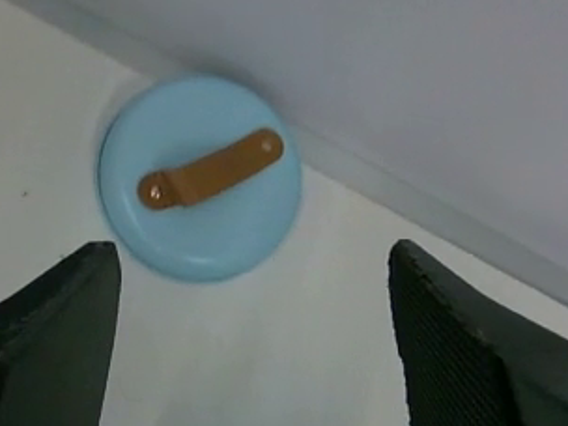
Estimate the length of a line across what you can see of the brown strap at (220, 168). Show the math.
Actual size ≈ 8.0 cm
Opposite edges: (143, 200), (283, 144)
Apparent size = √((283 − 143)² + (200 − 144)²) = 151 px
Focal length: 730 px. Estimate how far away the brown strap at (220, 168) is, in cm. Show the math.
Distance from the camera = focal length × actual size ÷ apparent size = 730 × 8.0 ÷ 151 = 38.7 cm
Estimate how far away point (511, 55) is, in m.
0.309
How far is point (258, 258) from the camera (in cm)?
38.0
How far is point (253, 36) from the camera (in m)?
0.374
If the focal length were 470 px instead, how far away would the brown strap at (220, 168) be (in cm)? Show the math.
Distance from the camera = focal length × actual size ÷ apparent size = 470 × 8.0 ÷ 151 = 24.9 cm
